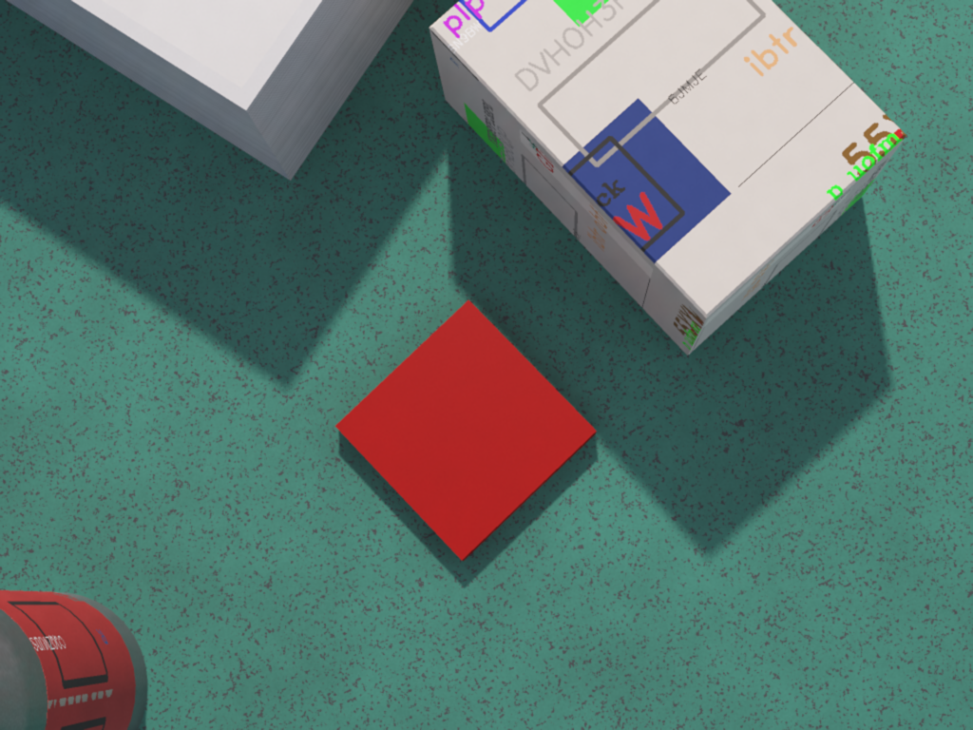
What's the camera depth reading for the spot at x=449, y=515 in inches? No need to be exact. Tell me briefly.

The range from the camera to the spot at x=449, y=515 is 20 inches.

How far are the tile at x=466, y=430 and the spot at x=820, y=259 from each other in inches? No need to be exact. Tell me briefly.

The 3D distance between the tile at x=466, y=430 and the spot at x=820, y=259 comes to 5 inches.

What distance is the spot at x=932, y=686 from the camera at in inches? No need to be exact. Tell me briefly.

In camera coordinates, the spot at x=932, y=686 has a depth of 19 inches.

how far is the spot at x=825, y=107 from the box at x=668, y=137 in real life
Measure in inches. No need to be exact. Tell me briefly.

The Euclidean distance from the box at x=668, y=137 to the spot at x=825, y=107 measures 2 inches.

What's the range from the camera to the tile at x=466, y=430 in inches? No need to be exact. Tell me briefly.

From where the picture was taken, the tile at x=466, y=430 is about 20 inches away.

